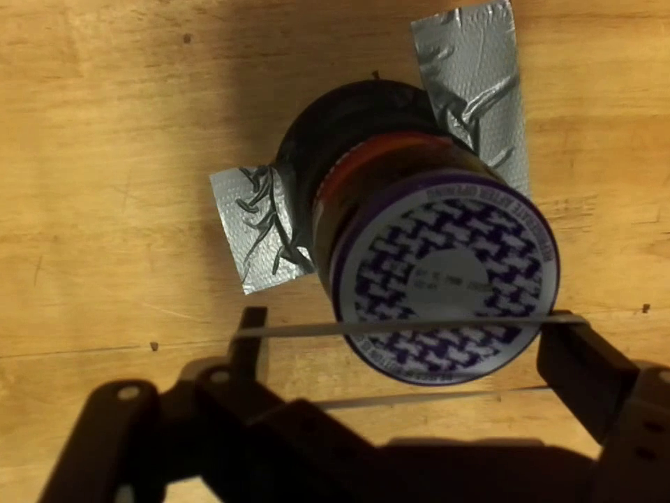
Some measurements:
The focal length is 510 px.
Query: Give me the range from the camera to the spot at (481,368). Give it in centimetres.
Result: 16.0 centimetres
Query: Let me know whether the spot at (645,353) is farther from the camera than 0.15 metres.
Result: Yes
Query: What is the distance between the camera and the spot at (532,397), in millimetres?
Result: 342 millimetres
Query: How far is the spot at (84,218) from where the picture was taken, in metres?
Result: 0.272 metres
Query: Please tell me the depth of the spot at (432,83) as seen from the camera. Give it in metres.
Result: 0.261 metres
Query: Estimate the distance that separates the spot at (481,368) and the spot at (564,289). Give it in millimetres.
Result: 178 millimetres
